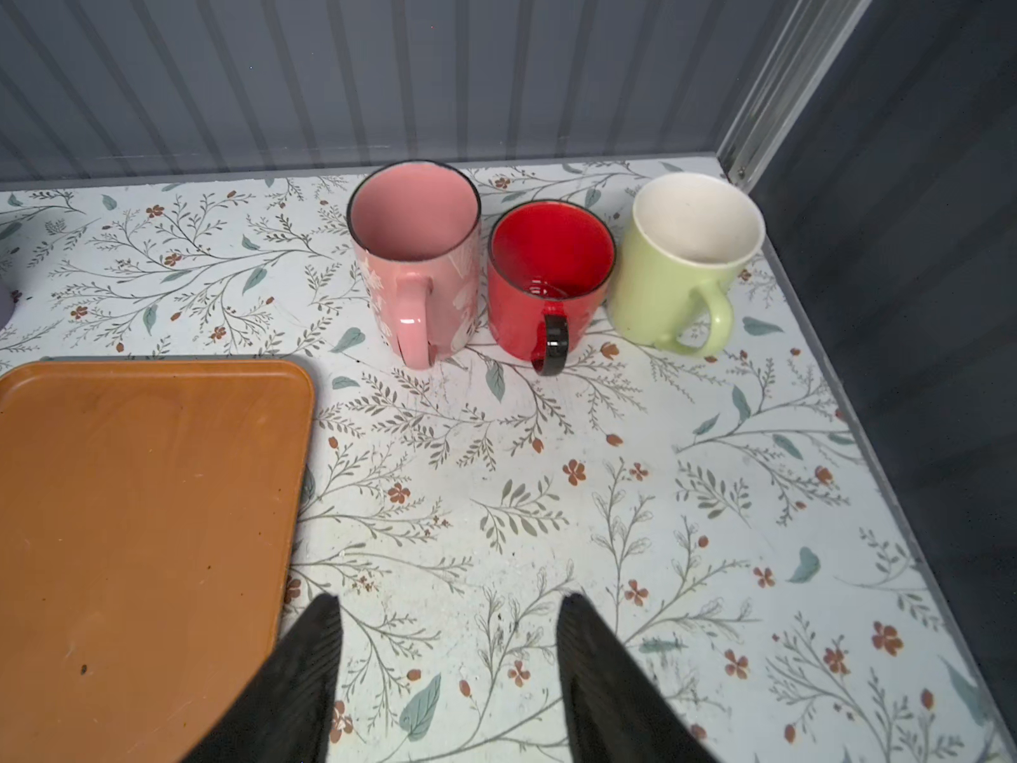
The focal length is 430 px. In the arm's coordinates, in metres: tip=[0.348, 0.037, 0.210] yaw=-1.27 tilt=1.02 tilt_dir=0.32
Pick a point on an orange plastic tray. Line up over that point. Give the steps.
Orange plastic tray: pixel (72, 610)
Spot straight below the gripper: (456, 641)
Error right in the image ~ -0.246 m
Error up in the image ~ 0.017 m
Image right, in the arm's axes = (cos(yaw), sin(yaw)) = (cos(-1.27), sin(-1.27)) = (0.296, -0.955)
Image up, in the arm's axes = (-sin(yaw), cos(yaw)) = (0.955, 0.296)
Move = error right * image right + error up * image up = -0.246 * (0.296, -0.955) + 0.017 * (0.955, 0.296) = (-0.057, 0.240) m
New position = tip + move = (0.348, 0.037) + (-0.057, 0.240) = (0.291, 0.277) m
Length of the move = sqrt((-0.057)**2 + 0.240**2) = 0.247 m
Lined up before moving (within 0.02 m)? 0.247 >= 0.02, so no
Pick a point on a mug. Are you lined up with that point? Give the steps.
Mug: pixel (695, 234)
Spot straight below the gripper: (456, 641)
Error right in the image ~ 0.181 m
Error up in the image ~ 0.239 m
Image right, in the arm's axes = (cos(yaw), sin(yaw)) = (cos(-1.27), sin(-1.27)) = (0.296, -0.955)
Image up, in the arm's axes = (-sin(yaw), cos(yaw)) = (0.955, 0.296)
Move = error right * image right + error up * image up = 0.181 * (0.296, -0.955) + 0.239 * (0.955, 0.296) = (0.282, -0.102) m
New position = tip + move = (0.348, 0.037) + (0.282, -0.102) = (0.630, -0.065) m
Length of the move = sqrt(0.282**2 + (-0.102)**2) = 0.300 m
Lined up (within 0.02 m)? 0.300 >= 0.02, so no
